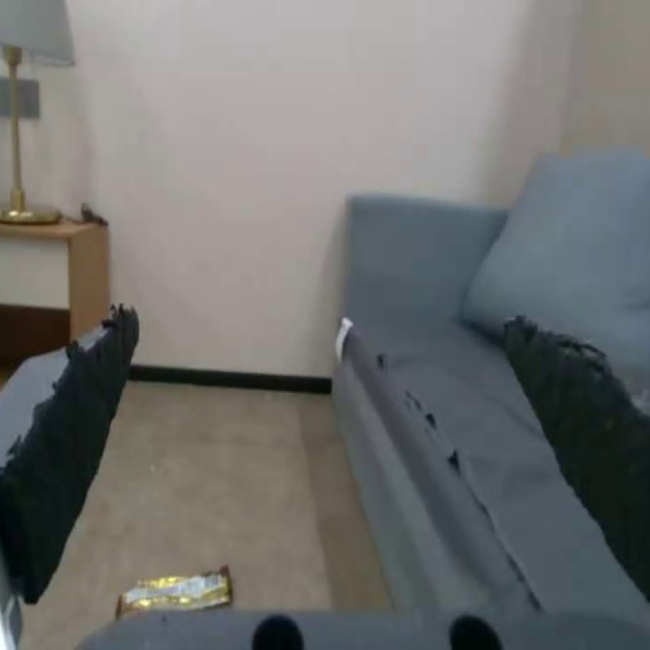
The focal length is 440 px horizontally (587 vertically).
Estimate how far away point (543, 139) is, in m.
1.56
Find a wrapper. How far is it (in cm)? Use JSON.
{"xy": [174, 590], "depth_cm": 84.5}
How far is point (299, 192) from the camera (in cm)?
156.1
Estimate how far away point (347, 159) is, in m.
1.55
